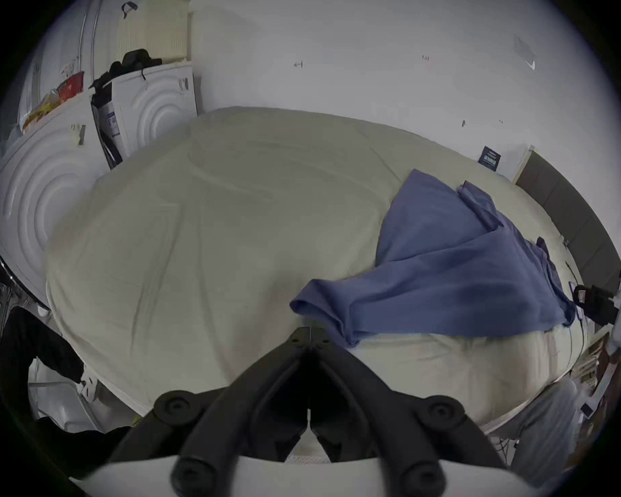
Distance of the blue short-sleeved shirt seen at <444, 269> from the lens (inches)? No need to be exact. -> 8 in
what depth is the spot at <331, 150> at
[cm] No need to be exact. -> 44 cm
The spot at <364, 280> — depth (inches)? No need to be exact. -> 7 in
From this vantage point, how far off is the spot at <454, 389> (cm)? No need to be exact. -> 12 cm
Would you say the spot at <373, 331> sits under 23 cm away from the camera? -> yes
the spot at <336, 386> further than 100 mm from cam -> no
